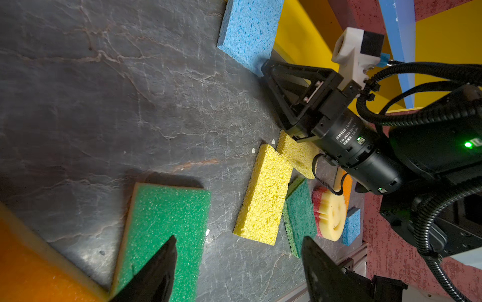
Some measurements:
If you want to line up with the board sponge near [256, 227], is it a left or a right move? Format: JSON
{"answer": "right"}

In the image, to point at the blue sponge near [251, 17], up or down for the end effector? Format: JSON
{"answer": "up"}

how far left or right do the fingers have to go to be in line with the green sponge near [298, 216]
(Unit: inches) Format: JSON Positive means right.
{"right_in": 4.2}

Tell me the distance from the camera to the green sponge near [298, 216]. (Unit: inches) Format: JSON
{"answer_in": 11.5}

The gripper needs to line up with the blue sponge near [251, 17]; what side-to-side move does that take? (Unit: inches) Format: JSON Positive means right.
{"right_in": 0.7}

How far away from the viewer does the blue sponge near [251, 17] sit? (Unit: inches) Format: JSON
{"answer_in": 8.3}

